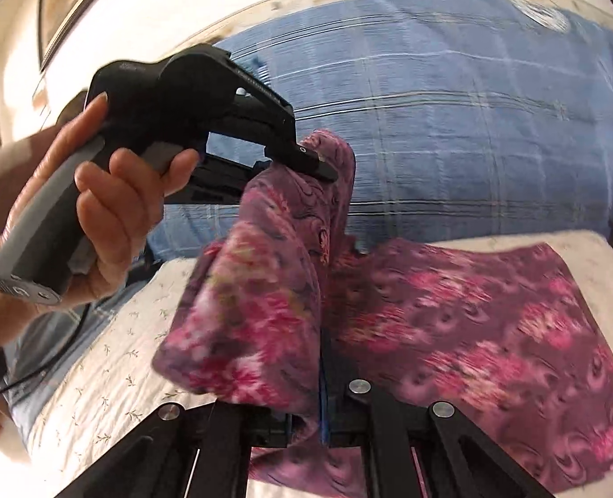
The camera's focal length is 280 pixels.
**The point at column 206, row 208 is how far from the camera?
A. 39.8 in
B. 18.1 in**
B

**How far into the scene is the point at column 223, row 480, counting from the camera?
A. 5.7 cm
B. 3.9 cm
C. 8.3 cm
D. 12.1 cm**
B

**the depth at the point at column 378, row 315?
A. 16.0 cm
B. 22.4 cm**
B

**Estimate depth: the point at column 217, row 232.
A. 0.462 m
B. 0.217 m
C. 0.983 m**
A

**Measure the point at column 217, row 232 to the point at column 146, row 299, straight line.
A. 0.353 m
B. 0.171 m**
B

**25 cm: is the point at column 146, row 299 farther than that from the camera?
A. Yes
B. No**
A

